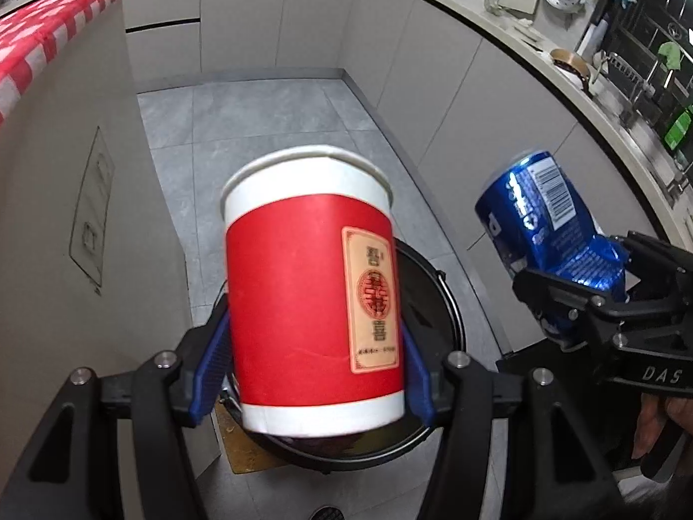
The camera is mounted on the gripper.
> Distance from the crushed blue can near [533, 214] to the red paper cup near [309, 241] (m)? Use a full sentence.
The real-world distance between the red paper cup near [309, 241] and the crushed blue can near [533, 214] is approximately 0.125 m.
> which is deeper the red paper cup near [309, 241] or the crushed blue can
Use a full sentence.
Between the red paper cup near [309, 241] and the crushed blue can, the object deeper in the scene is the crushed blue can.
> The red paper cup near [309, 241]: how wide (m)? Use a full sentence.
A grasp on the red paper cup near [309, 241] requires a jaw opening of about 0.050 m.
